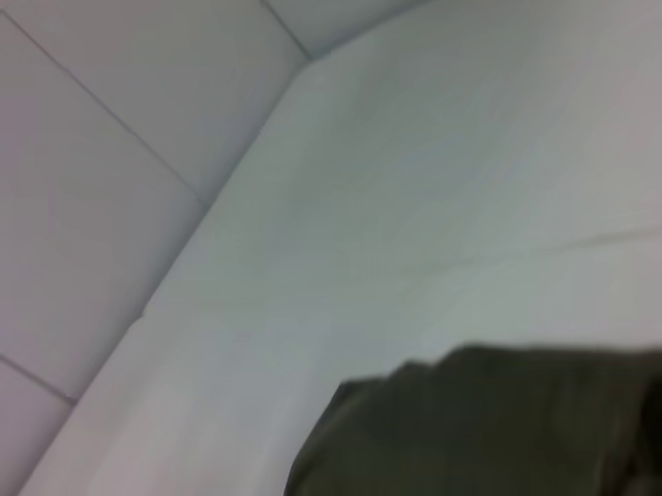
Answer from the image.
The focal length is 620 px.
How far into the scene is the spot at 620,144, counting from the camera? Around 48.4 centimetres
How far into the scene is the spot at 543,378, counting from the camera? Around 38.3 centimetres
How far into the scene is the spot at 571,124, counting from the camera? Around 54.2 centimetres
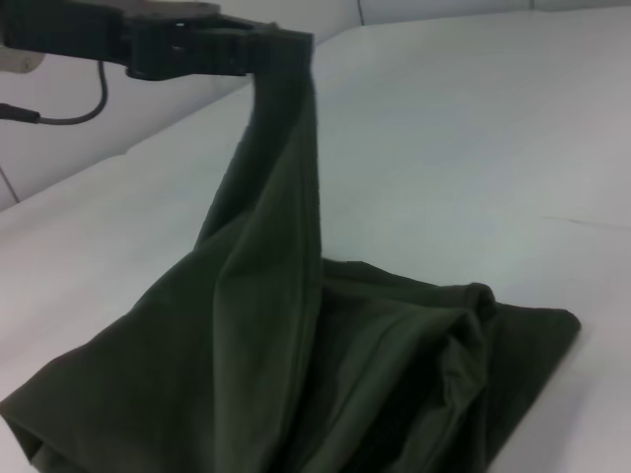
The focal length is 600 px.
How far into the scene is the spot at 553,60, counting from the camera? Around 77.2 centimetres
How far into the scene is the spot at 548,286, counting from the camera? Around 39.6 centimetres
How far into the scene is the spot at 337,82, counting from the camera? Around 94.8 centimetres
